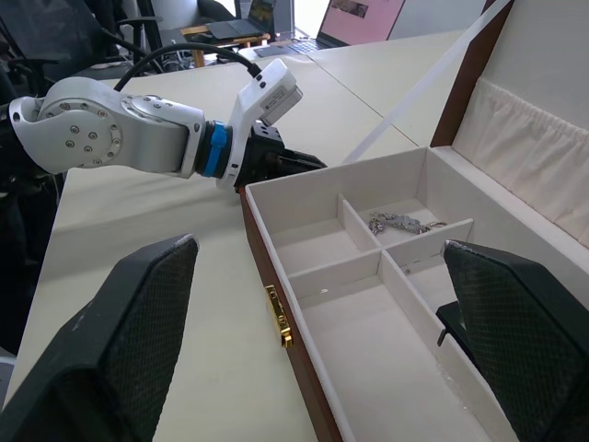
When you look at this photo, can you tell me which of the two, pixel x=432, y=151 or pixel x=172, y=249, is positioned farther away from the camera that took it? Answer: My answer is pixel x=432, y=151.
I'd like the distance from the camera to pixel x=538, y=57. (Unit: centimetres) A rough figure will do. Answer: It's roughly 24 cm from the lens.
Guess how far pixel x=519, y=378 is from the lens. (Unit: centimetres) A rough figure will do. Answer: It's about 7 cm away.
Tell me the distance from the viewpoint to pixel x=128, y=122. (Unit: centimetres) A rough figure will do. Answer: Roughly 27 cm.
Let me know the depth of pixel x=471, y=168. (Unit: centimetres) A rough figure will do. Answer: It's about 29 cm away.
